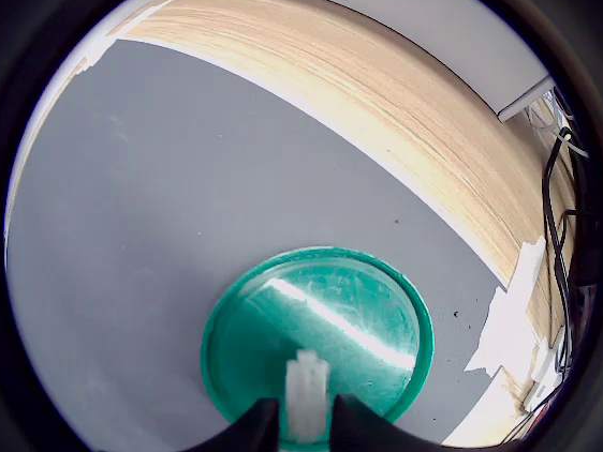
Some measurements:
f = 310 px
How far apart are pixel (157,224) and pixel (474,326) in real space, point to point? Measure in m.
0.142 metres

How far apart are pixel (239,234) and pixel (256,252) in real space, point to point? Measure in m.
0.009 metres

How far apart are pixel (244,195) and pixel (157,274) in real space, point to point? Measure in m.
0.045 metres

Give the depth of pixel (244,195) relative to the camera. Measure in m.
0.109 metres

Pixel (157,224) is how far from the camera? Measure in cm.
10.4 centimetres

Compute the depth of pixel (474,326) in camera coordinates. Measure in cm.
10.7 centimetres

